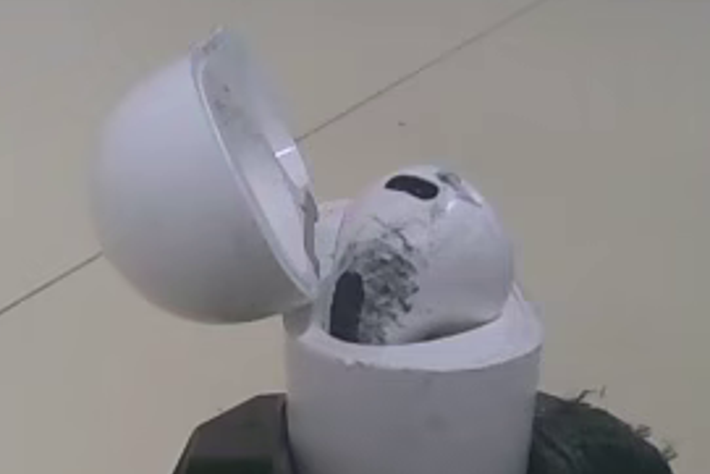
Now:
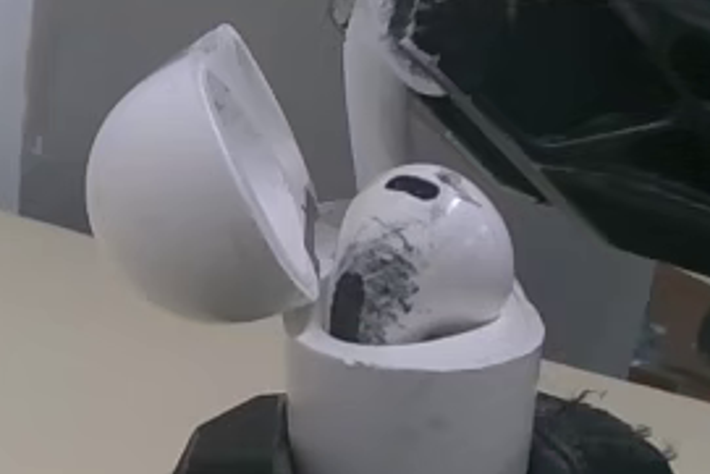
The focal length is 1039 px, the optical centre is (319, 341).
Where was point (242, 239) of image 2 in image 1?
moved
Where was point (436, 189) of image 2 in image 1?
on the gripper
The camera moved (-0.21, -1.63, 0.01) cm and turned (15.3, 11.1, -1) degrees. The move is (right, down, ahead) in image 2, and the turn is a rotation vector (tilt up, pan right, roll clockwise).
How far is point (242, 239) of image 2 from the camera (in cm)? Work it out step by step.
Same point in image 1: it moved, so can't triangulate
Depth by eye ≈ 7.6 cm
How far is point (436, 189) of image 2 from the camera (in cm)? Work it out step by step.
Same point in image 1: it moves with the camera, so can't triangulate
Depth by eye ≈ 7.9 cm
